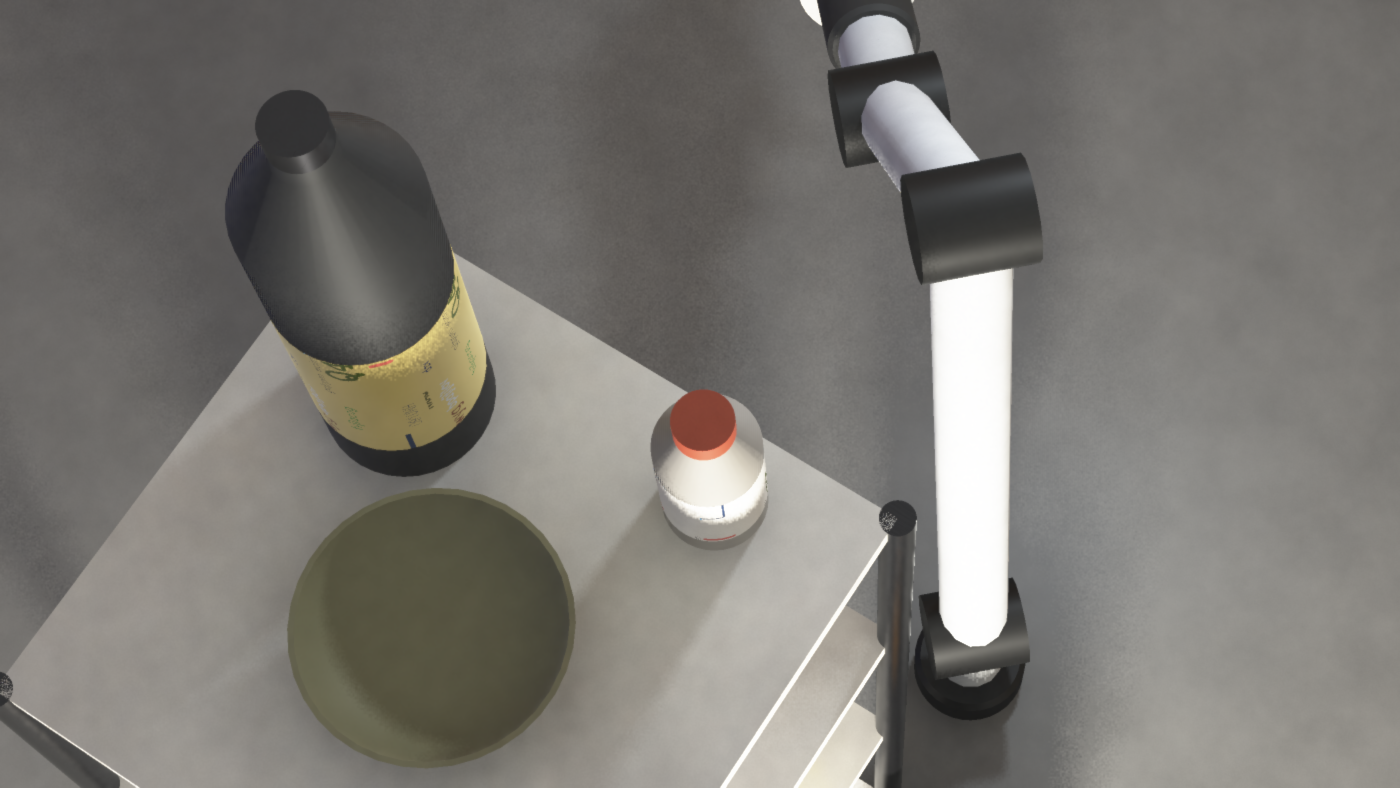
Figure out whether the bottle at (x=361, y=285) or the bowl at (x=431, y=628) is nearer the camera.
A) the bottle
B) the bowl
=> A
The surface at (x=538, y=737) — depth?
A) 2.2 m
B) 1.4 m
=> B
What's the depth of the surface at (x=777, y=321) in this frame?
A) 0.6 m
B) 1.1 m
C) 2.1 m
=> C
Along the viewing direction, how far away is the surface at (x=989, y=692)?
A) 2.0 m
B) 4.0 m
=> A
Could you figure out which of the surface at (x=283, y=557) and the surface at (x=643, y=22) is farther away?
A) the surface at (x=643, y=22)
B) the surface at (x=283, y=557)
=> A
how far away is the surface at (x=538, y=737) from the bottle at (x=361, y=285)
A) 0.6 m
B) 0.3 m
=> B
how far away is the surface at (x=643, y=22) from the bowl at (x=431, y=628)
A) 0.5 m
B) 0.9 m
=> B
